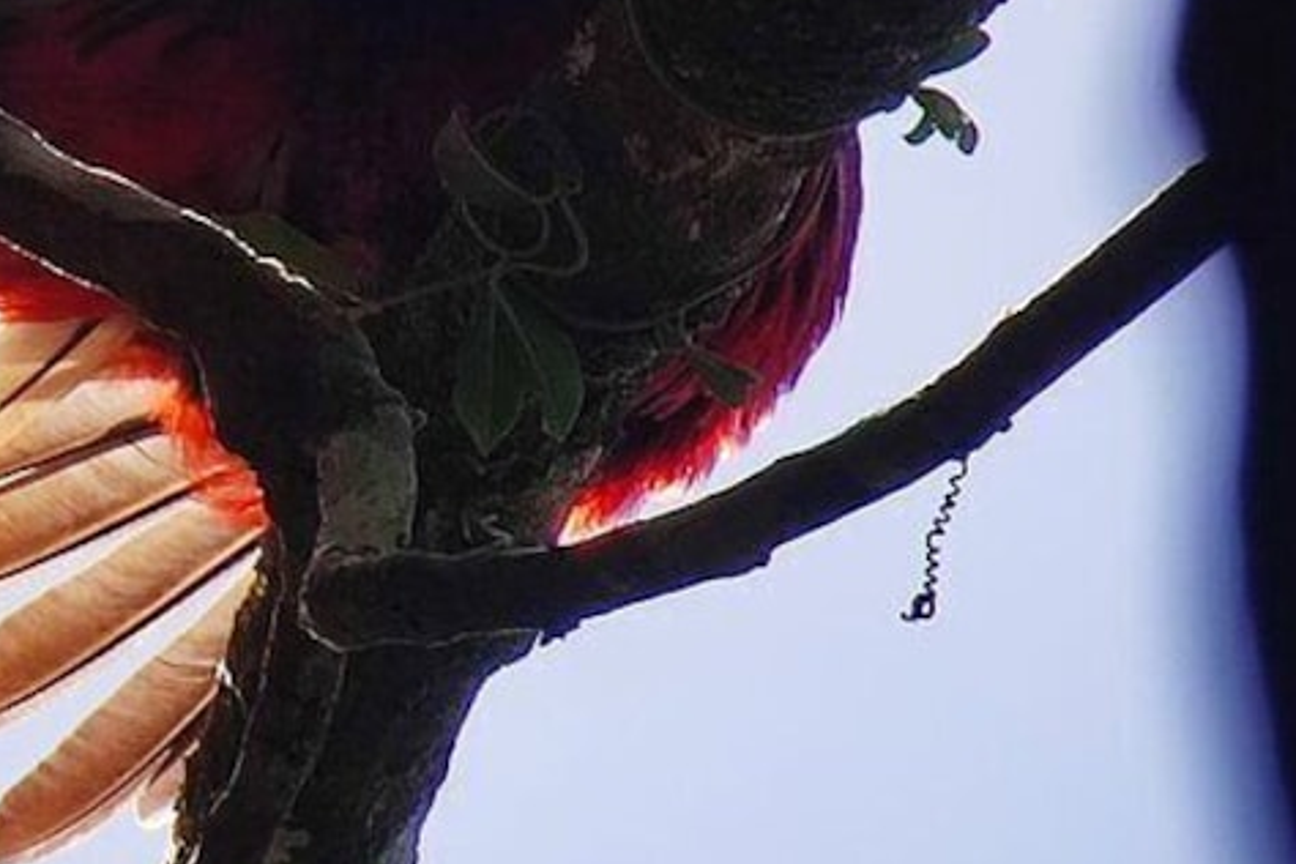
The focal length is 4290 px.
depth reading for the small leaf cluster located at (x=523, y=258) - 73.2 cm
